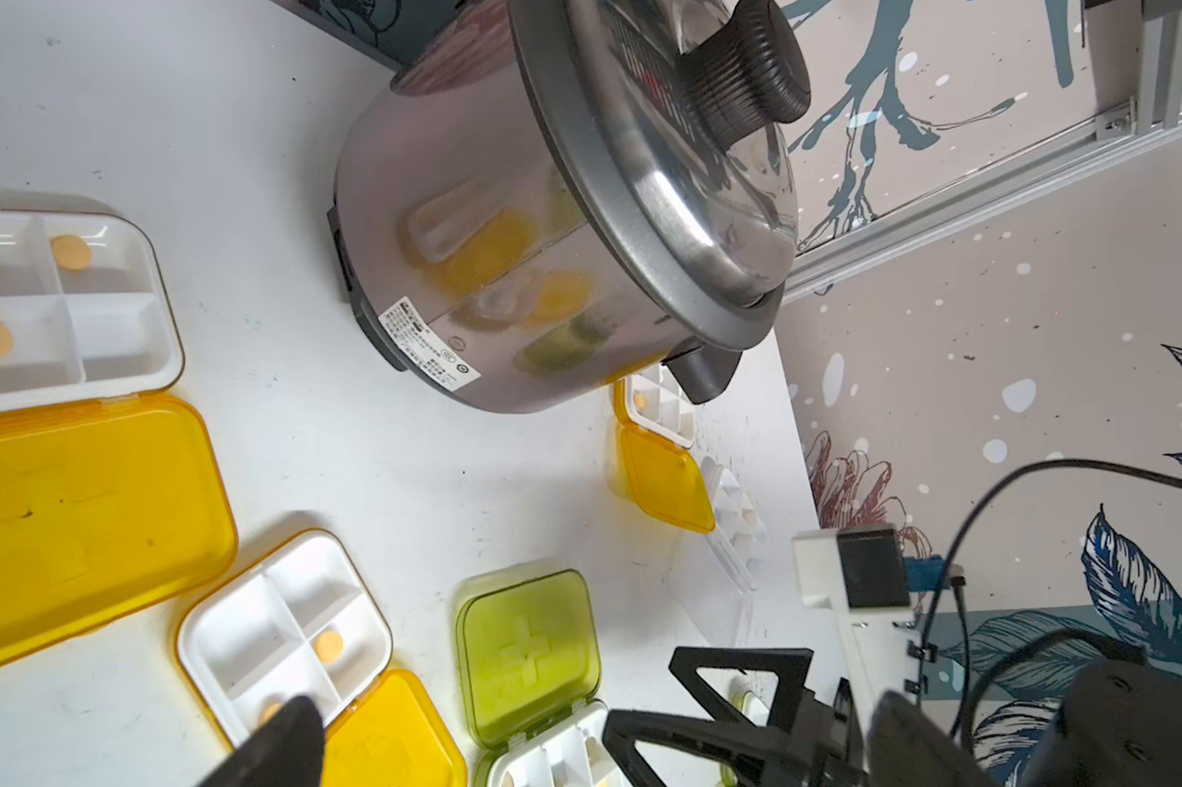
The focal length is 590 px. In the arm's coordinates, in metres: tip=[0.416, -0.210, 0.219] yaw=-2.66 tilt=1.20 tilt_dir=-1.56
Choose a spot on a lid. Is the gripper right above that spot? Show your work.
Lid: pixel (8, 529)
Going straight down, the gripper lands at: (167, 731)
Offset right in the picture ~ -0.063 m
Offset up in the picture ~ 0.053 m
Picture right, in the arm's axes = (cos(yaw), sin(yaw)) = (cos(-2.66), sin(-2.66)) = (-0.886, -0.463)
Picture up, in the arm's axes = (-sin(yaw), cos(yaw)) = (0.463, -0.886)
Move = offset right * picture right + offset up * picture up = -0.063 * (-0.886, -0.463) + 0.053 * (0.463, -0.886) = (0.080, -0.018) m
New position = tip + move = (0.416, -0.210) + (0.080, -0.018) = (0.496, -0.228) m
Distance to move = sqrt(0.080**2 + (-0.018)**2) = 0.082 m
Lined up (within 0.02 m)? 0.082 >= 0.02, so no
